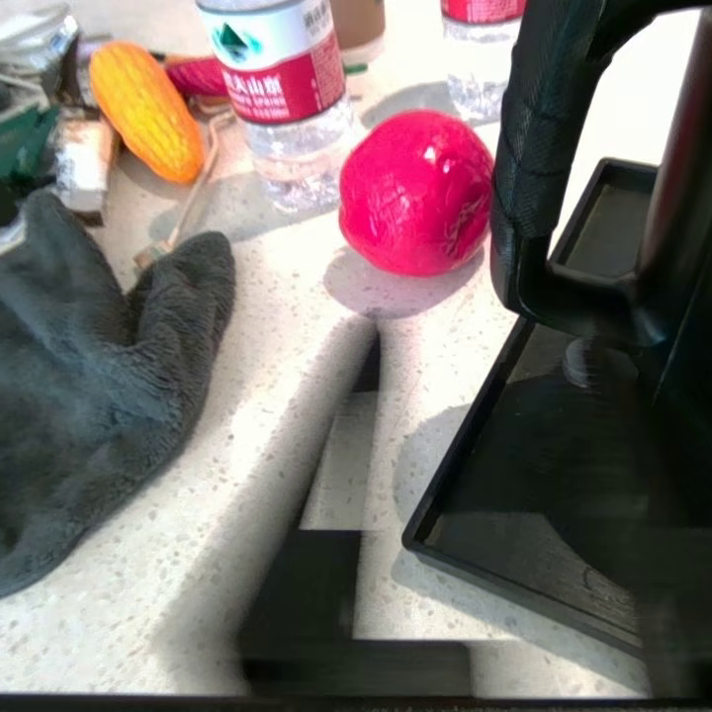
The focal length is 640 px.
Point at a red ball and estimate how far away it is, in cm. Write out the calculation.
Pixel: (414, 194)
Endpoints: (413, 277), (418, 109)
Span in pixels = √((418 - 413)² + (277 - 109)²) = 168 px
Actual span ≈ 8.0 cm
Depth = focal length · actual span / span in pixels = 640 · 8.0 / 168 = 30.5 cm
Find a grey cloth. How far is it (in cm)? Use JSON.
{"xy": [11, 395], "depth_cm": 29.5}
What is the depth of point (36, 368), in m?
0.291
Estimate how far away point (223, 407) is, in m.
0.301
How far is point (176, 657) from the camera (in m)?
0.235
